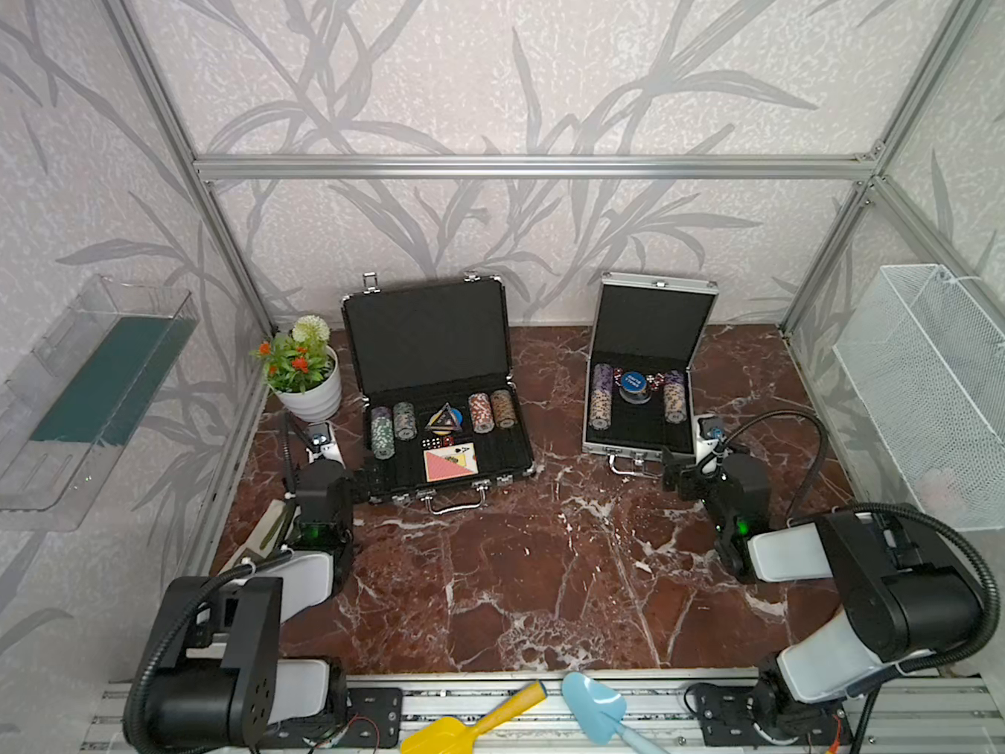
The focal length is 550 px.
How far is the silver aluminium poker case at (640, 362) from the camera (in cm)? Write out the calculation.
Endpoints: (588, 354), (691, 369)
Actual size ≈ 21.2 cm
Size in the image = √((691 - 588)² + (369 - 354)²) = 104 px
Depth = focal length × actual size / size in the image = 550 × 21.2 / 104 = 112.1 cm
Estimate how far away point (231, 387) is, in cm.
113.8
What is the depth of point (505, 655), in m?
0.807
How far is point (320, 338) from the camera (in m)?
1.024
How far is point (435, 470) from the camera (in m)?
0.970
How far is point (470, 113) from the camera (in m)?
0.909
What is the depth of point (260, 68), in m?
0.851
